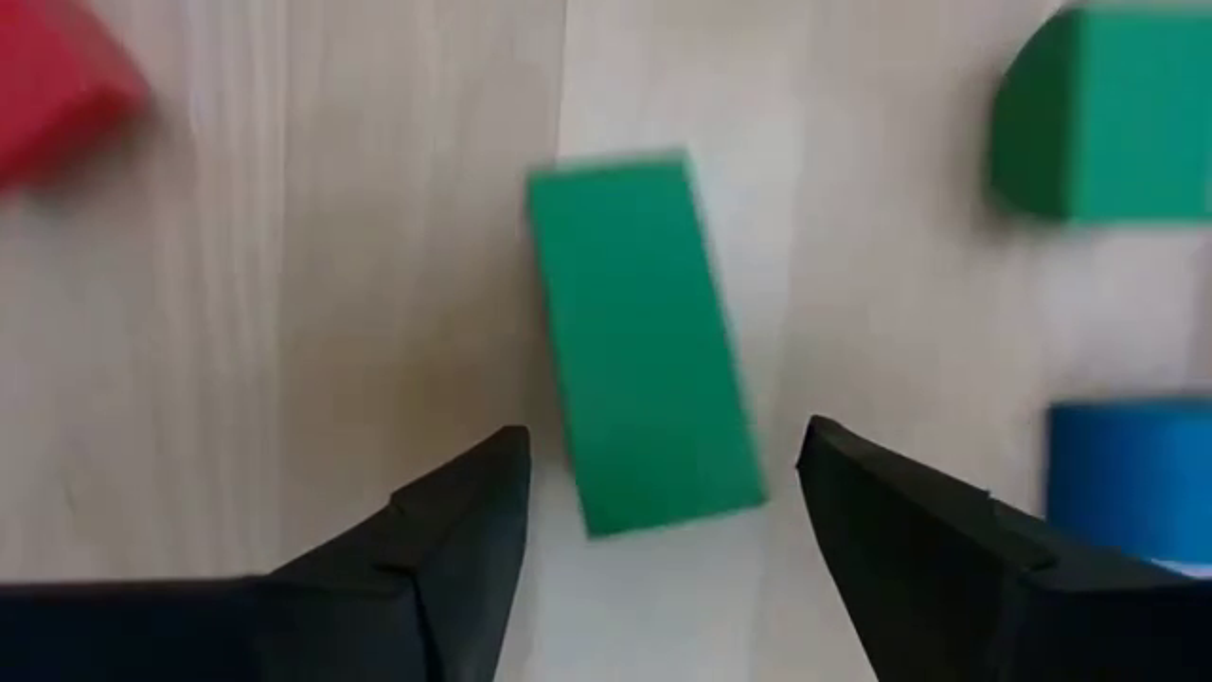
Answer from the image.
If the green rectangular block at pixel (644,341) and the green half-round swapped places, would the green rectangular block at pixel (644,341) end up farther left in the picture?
No.
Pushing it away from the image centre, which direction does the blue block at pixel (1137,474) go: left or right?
Right.
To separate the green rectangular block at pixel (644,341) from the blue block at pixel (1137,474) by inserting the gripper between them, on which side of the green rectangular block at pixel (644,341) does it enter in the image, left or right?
Right.
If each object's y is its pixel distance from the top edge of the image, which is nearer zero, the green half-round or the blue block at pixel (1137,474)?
The green half-round.
